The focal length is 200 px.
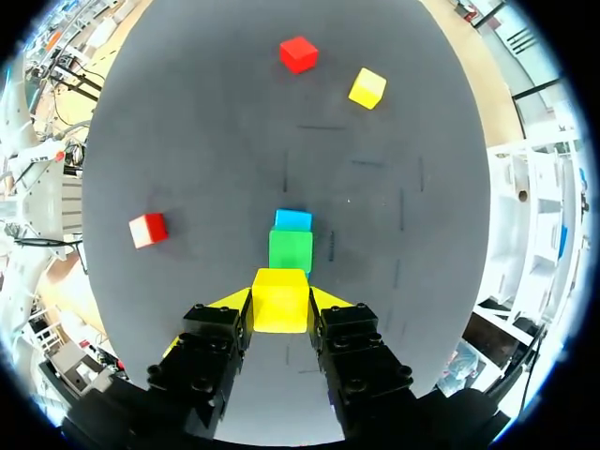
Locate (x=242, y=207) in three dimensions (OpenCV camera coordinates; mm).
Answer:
(-45, -11, 192)

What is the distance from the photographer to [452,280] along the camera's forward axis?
20.1cm

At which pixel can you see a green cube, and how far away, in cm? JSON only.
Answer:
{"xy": [292, 250], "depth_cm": 13.6}

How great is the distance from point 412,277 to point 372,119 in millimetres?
191

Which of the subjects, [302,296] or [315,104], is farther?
[315,104]

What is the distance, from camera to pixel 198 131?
0.185 metres

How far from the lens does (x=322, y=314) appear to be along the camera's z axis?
0.074 metres

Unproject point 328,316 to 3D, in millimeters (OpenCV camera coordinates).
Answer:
(16, 39, 72)

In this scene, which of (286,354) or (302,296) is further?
(286,354)

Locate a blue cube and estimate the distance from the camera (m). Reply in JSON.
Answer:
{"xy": [293, 220], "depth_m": 0.163}

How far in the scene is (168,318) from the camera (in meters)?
0.200

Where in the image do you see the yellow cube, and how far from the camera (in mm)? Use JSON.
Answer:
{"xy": [279, 293], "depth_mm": 94}

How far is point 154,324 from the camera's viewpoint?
0.201 metres

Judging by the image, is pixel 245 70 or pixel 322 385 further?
pixel 322 385

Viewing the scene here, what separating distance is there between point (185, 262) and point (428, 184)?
11.64 inches

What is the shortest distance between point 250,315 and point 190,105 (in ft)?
0.730

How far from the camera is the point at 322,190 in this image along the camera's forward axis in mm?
191

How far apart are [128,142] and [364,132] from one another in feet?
0.950

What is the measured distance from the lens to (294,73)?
181 millimetres

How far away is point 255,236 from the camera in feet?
0.635
